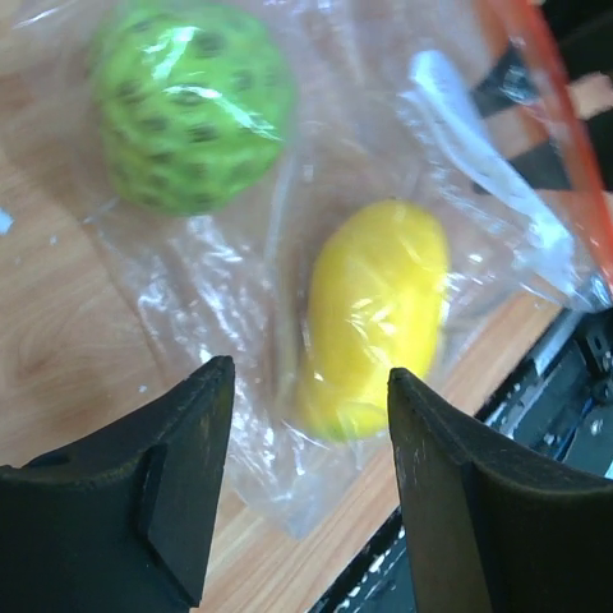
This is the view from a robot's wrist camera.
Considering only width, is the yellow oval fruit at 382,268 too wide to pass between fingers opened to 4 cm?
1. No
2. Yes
2
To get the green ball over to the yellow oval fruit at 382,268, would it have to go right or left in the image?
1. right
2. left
1
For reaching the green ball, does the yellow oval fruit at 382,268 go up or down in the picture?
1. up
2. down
1
